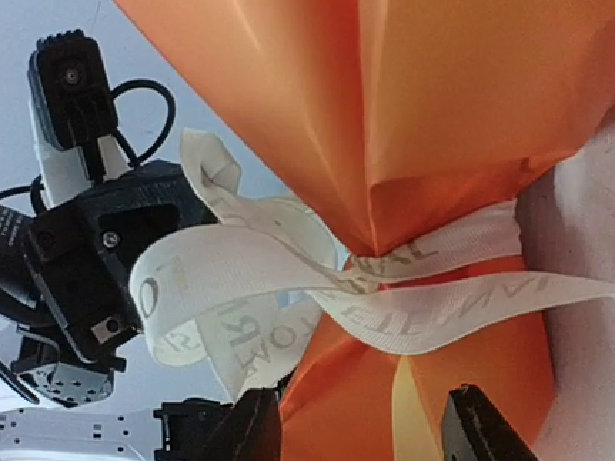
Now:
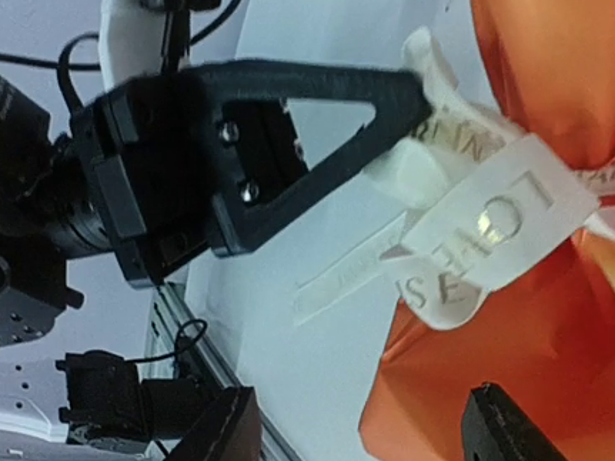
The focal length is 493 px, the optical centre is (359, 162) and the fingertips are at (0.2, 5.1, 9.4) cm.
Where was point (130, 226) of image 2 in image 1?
[61, 321]
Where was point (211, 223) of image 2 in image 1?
[127, 308]
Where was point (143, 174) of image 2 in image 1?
[60, 282]
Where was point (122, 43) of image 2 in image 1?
[55, 178]
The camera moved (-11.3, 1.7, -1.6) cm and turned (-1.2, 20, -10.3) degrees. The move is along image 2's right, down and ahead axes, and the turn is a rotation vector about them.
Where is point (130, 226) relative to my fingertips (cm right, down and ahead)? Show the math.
Same point in image 1: (61, 321)
Lens distortion: too large to triangulate
Depth ≈ 14.4 cm
Right of the camera ≈ -7.3 cm
Down from the camera ≈ 2.0 cm
Offset = (right, down, depth) - fingertips = (-7.3, 2.0, 14.4) - (0.2, 5.1, 9.4) = (-7.5, -3.1, 5.0) cm
Between the fingers? no
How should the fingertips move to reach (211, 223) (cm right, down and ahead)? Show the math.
Same point in image 1: (127, 308)
Lens distortion: too large to triangulate
Depth ≈ 16.5 cm
Right of the camera ≈ -5.1 cm
Down from the camera ≈ 2.1 cm
Offset = (right, down, depth) - fingertips = (-5.1, 2.1, 16.5) - (0.2, 5.1, 9.4) = (-5.3, -3.0, 7.1) cm
Between the fingers? no
